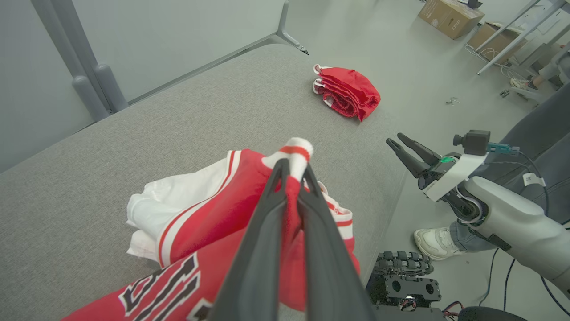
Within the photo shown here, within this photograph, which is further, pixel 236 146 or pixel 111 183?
pixel 236 146

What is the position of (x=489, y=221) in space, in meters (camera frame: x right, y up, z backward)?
(0.274, -0.089, -0.282)

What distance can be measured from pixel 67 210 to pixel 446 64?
8.774 feet

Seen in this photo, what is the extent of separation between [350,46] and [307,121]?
5.448ft

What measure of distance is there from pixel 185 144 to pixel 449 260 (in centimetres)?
98.3

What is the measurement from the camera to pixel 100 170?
0.260 metres

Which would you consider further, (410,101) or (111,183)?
(410,101)

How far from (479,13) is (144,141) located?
355.1cm

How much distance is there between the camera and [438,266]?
2.521 feet

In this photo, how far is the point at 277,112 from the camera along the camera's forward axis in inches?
17.13

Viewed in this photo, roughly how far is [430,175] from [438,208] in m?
0.731

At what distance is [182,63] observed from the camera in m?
0.747

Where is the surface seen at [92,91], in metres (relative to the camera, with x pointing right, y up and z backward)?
(-0.493, 0.164, -0.539)

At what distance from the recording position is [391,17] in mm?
2368

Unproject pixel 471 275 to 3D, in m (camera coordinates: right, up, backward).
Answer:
(0.699, -0.451, -0.786)

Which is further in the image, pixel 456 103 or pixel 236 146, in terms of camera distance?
pixel 456 103

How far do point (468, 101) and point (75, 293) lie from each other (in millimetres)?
2340

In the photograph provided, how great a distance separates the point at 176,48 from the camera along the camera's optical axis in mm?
684

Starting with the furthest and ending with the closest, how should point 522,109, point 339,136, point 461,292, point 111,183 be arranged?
point 522,109
point 461,292
point 339,136
point 111,183

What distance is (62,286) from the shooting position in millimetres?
199

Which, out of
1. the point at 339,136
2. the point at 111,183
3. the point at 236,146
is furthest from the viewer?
the point at 339,136

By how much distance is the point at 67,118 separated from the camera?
54.0cm

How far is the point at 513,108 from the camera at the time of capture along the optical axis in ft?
6.054
